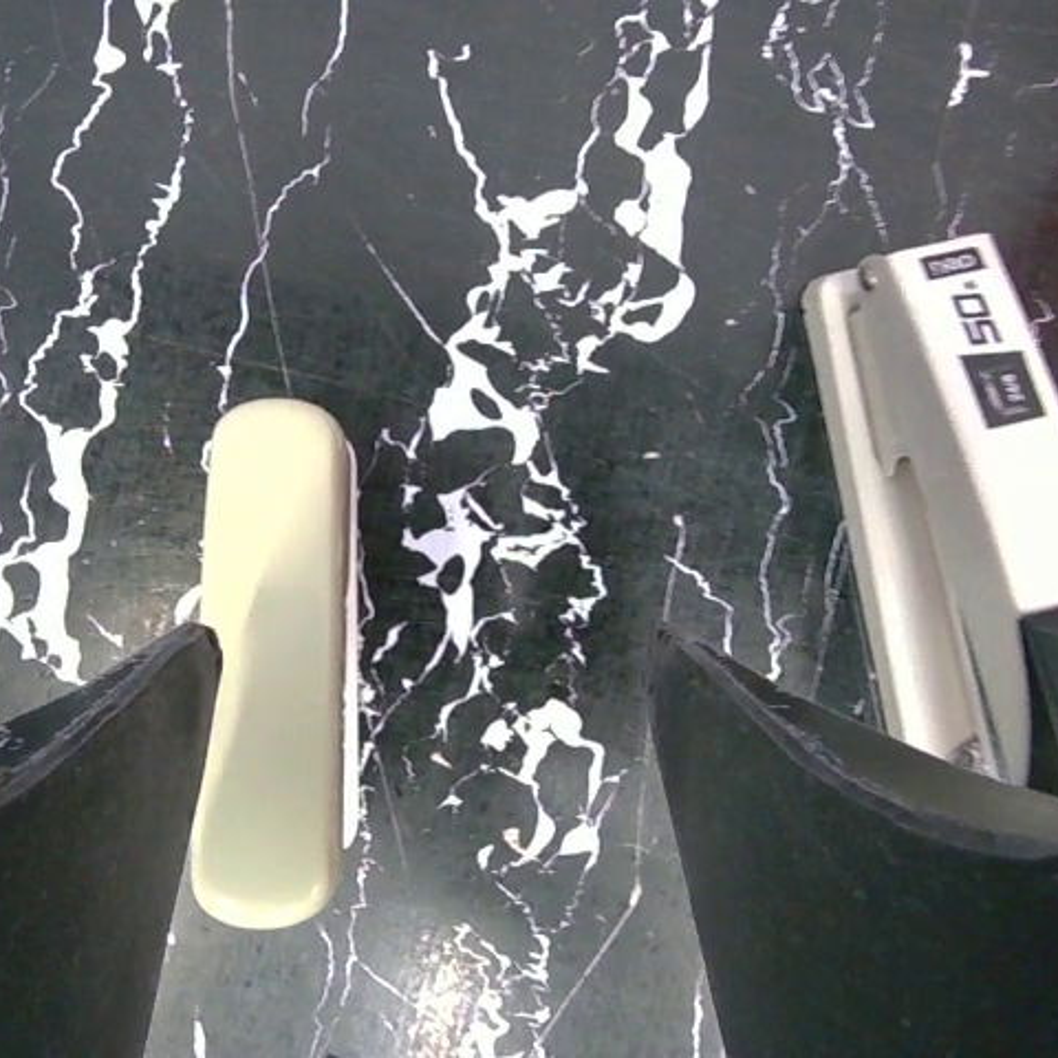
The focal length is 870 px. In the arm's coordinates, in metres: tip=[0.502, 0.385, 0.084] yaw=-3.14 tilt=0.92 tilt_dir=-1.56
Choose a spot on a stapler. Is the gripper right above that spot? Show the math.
Stapler: at (975, 523)
Going straight down, the gripper lands at: (439, 629)
Gap right in the picture ≈ 0.110 m
Gap up in the picture ≈ 0.023 m
Picture right, in the arm's axes = (cos(yaw), sin(yaw)) = (cos(-3.14), sin(-3.14)) = (-1.000, -0.002)
Picture up, in the arm's axes = (-sin(yaw), cos(yaw)) = (0.002, -1.000)
Move = gap right × picture right + gap up × picture up = 0.110 × (-1.000, -0.002) + 0.023 × (0.002, -1.000) = (-0.110, -0.023) m
Goal = tip + move = (0.502, 0.385) + (-0.110, -0.023) = (0.392, 0.362) m
Distance to move = √((-0.110)² + (-0.023)²) = 0.112 m
Lined up (within 0.02 m)? 0.112 ≥ 0.02, so no
